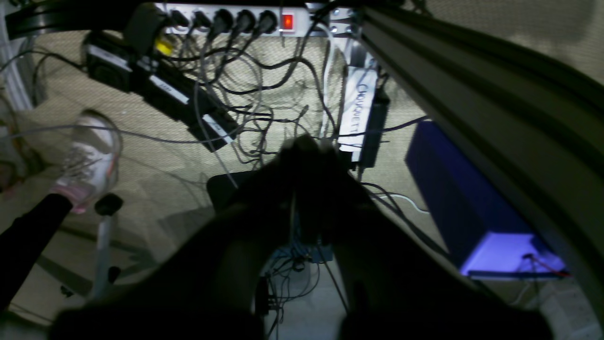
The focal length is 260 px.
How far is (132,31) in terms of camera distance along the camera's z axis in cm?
47.7

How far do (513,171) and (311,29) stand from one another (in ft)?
1.570

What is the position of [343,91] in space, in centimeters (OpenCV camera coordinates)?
(8.8, -19.2, 61.1)

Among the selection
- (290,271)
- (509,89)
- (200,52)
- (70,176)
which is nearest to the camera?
(509,89)

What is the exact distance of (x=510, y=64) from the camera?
0.149 meters

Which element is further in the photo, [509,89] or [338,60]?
[338,60]

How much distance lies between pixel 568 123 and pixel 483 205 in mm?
55

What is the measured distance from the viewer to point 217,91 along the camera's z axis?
0.646m

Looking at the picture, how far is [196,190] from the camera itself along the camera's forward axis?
852mm

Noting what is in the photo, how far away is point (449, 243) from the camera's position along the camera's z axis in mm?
165

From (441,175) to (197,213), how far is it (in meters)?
0.889

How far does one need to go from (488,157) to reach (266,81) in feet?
1.870

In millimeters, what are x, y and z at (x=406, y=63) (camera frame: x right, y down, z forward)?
(106, -117, 272)

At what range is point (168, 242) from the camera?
996 mm

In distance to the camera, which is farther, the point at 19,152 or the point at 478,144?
the point at 19,152

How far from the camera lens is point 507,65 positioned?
0.491ft

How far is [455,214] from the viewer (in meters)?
0.162
